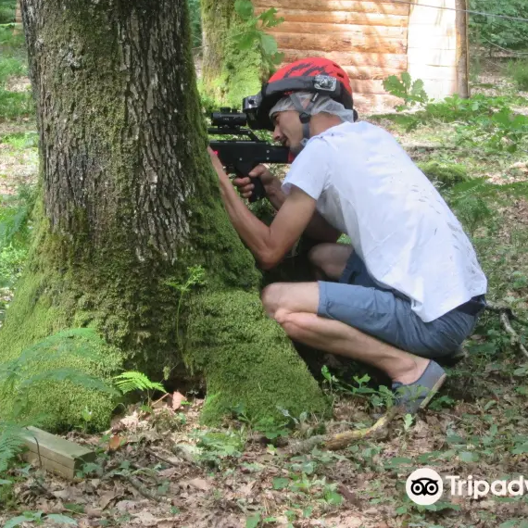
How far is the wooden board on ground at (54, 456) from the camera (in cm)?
316.8
